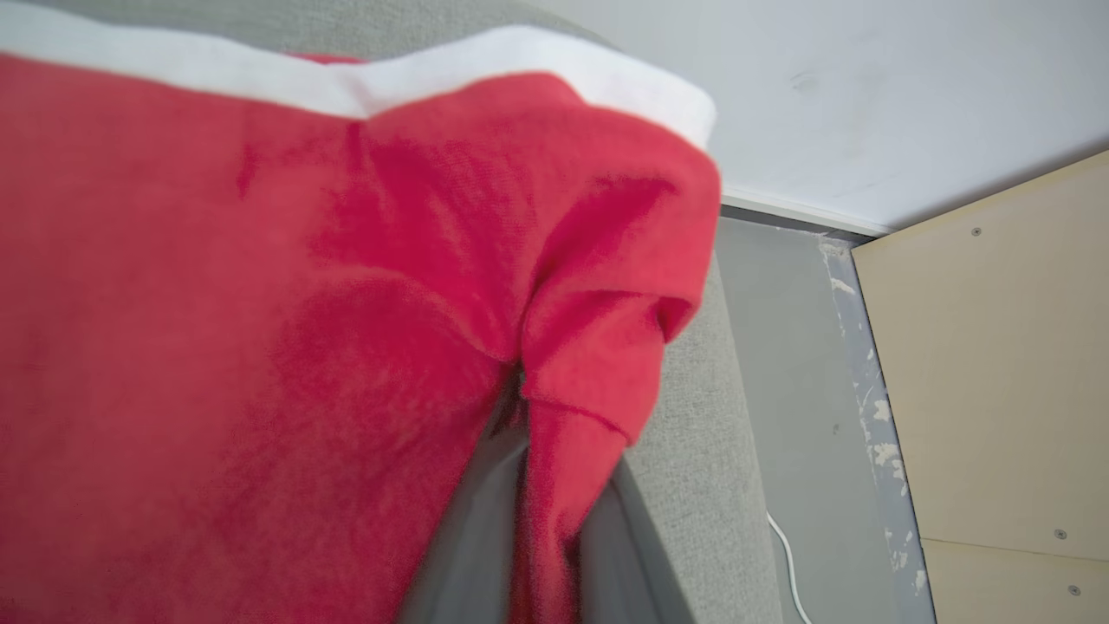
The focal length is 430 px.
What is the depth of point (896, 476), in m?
0.776
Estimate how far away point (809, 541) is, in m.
0.665
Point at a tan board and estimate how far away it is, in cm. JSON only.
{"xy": [988, 302], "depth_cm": 67.3}
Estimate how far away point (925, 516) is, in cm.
75.3
